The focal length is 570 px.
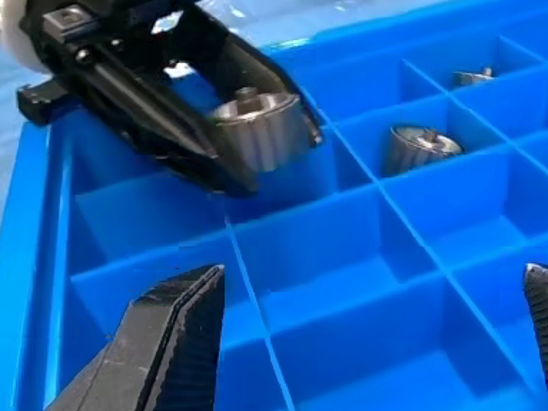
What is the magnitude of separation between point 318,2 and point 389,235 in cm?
37.6

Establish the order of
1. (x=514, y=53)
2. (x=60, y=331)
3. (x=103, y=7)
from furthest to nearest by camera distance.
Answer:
1. (x=514, y=53)
2. (x=103, y=7)
3. (x=60, y=331)

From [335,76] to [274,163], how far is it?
0.357 feet

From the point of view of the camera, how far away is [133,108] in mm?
184

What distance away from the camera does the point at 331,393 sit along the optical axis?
0.562ft

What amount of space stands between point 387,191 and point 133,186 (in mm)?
99

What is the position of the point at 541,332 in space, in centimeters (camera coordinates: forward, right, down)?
(9.4, 4.7, 2.2)

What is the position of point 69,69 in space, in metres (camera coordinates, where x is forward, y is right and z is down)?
(0.195, -0.069, -0.046)

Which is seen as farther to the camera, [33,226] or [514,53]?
[514,53]

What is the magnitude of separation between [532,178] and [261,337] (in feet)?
0.39

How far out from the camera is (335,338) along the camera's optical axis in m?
0.16

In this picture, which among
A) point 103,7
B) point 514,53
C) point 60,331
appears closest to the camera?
point 60,331

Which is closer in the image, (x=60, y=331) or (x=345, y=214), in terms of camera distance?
(x=60, y=331)

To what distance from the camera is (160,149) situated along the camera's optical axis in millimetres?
187

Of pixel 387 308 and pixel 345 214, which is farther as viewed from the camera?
pixel 345 214

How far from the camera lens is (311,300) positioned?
204 mm

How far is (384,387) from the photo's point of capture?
17.0 centimetres

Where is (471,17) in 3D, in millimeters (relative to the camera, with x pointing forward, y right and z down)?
(286, 102, -97)

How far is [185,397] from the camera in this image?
0.247 ft

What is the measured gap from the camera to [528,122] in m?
0.26

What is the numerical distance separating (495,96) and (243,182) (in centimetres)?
13.4

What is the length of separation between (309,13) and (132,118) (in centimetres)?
35.4

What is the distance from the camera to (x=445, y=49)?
28.7cm
